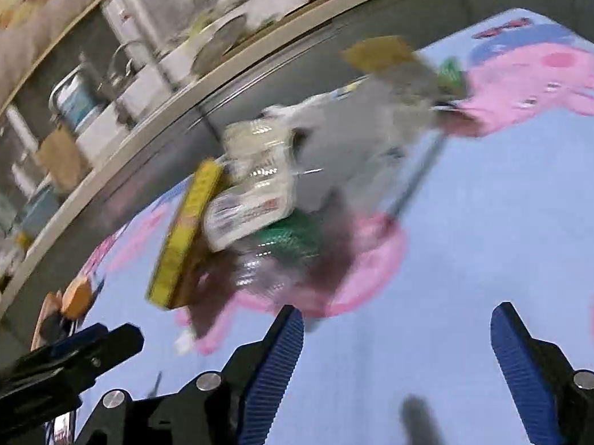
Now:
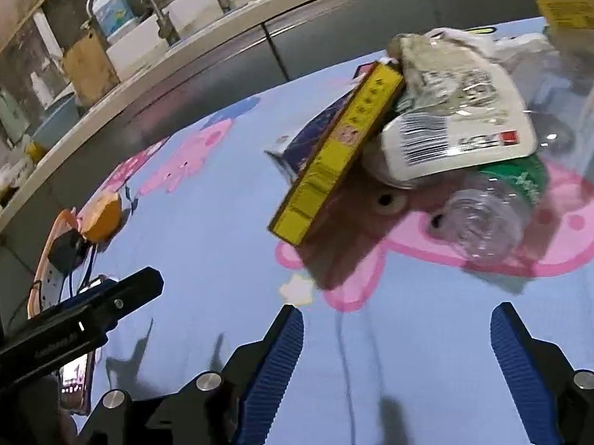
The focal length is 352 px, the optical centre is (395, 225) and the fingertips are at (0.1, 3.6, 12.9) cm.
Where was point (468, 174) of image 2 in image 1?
[256, 239]
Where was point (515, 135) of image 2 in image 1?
[275, 202]
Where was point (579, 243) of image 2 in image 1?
[367, 280]
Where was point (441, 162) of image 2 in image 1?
[235, 232]
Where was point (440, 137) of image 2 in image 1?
[234, 213]
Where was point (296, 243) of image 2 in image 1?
[174, 307]
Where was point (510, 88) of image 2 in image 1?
[283, 159]
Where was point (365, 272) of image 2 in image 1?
[220, 324]
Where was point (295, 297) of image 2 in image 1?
[182, 347]
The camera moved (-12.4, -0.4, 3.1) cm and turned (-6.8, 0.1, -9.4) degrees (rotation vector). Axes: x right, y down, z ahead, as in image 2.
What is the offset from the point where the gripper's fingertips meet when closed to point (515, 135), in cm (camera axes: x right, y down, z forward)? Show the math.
In image 1: (275, 202)
Lens distortion: small
Corrected for the turn = (275, 202) rotated by (6.8, -0.1, 9.4) degrees = (281, 140)
Shift in x = 281 - 515 = -234 px
Pixels from centre = 281 - 395 = -114 px
Depth = (focal length * move right - pixels from centre * move ahead) / shift = (352 * (-12.4) - (-114) * 3.1) / (-234) = (-4364.8 - (-353.4)) / (-234) = -4011.4 / (-234) = 17.1 cm
Right of the camera: about 6.3 cm
Down from the camera: about -4.6 cm
Offset = (right, down, depth) - fingertips = (6.3, -4.6, 17.1) - (0.1, 3.6, 12.9) = (6.2, -8.2, 4.2) cm
Would closing now pinch that exact spot? no
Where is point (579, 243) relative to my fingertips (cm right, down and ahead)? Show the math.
In image 1: (367, 280)
Lens distortion: too large to triangulate
Depth by eye: about 18.1 cm
Right of the camera: about 10.5 cm
Down from the camera: about 1.0 cm
Offset = (right, down, depth) - fingertips = (10.5, 1.0, 18.1) - (0.1, 3.6, 12.9) = (10.4, -2.6, 5.2) cm
Would closing now pinch that exact spot? no
